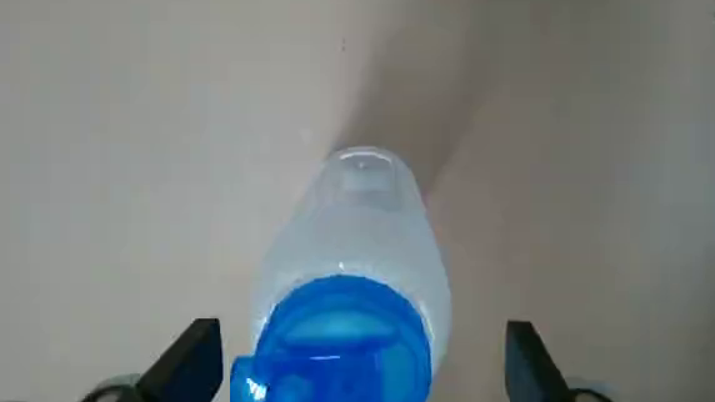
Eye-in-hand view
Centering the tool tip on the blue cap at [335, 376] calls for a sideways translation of 1.0cm left.
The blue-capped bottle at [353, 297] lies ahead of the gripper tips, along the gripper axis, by 1.0cm.
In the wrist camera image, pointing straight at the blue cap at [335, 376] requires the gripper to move down.
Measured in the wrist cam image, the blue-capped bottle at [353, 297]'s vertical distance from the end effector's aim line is 0.6cm up.
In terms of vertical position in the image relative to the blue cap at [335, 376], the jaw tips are further up.
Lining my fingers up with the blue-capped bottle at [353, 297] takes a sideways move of 0.5cm left.
